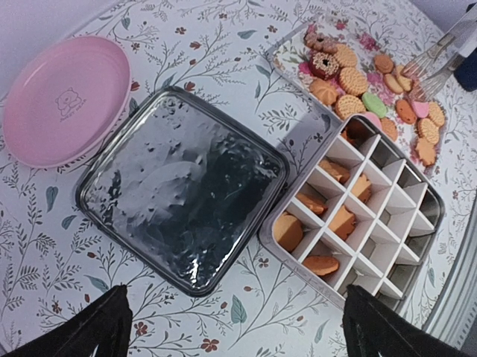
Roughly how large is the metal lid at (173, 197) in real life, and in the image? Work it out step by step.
Actual size ~ 18.6 cm
Endpoints: (133, 251), (233, 120)
Size in the image = sqrt((233 - 133)**2 + (251 - 120)**2) = 165 px
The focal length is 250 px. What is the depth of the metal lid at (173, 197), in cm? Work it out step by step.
Distance from the camera = focal length * actual size / size in the image = 250 * 18.6 / 165 = 28.2 cm
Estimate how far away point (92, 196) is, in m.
0.253
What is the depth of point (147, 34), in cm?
32.3
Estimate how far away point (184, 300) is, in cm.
24.0
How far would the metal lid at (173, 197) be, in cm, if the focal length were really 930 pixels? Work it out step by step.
Distance from the camera = focal length * actual size / size in the image = 930 * 18.6 / 165 = 104.8 cm
